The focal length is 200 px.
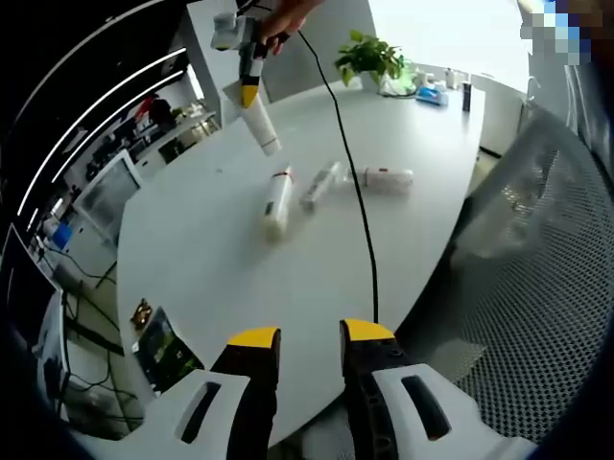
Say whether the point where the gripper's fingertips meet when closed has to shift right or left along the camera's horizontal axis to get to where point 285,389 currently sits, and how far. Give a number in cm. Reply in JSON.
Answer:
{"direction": "left", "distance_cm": 2.4}

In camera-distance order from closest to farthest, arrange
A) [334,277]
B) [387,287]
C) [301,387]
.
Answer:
1. [301,387]
2. [387,287]
3. [334,277]

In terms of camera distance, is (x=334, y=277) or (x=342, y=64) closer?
(x=334, y=277)

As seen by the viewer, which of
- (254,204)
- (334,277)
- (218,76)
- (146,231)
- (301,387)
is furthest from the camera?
(218,76)

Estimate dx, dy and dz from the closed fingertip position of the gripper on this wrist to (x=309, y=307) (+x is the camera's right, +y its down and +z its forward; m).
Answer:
(0.001, 0.039, 0.100)

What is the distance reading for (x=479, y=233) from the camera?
0.764 ft

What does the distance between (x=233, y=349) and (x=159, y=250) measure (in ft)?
1.378

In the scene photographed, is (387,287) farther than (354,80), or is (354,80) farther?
(354,80)

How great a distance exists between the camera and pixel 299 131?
59.4cm

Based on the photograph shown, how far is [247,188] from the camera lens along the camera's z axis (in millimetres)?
431

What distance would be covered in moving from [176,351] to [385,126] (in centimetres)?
70.1

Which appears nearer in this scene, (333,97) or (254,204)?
(254,204)

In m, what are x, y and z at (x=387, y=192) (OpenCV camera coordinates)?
(0.128, -0.063, 0.323)

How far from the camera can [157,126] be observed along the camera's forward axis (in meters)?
2.742

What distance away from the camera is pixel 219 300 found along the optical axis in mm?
254

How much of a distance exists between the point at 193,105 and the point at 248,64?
5.385 meters

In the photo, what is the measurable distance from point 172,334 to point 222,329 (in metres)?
0.099

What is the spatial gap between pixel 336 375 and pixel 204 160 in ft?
2.517

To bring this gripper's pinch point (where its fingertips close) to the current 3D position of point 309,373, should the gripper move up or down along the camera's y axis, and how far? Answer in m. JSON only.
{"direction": "down", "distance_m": 0.097}

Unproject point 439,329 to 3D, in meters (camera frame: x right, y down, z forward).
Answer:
(0.141, 0.109, 0.171)

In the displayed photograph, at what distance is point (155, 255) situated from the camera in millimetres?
359

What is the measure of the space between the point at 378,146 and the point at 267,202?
30.1 cm

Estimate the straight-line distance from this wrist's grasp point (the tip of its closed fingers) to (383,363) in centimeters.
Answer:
6.8

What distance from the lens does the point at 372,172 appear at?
320 millimetres

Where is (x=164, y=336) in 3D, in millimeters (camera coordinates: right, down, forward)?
(-227, 166, 222)

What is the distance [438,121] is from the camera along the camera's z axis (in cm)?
49.8

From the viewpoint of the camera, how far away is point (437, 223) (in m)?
0.256
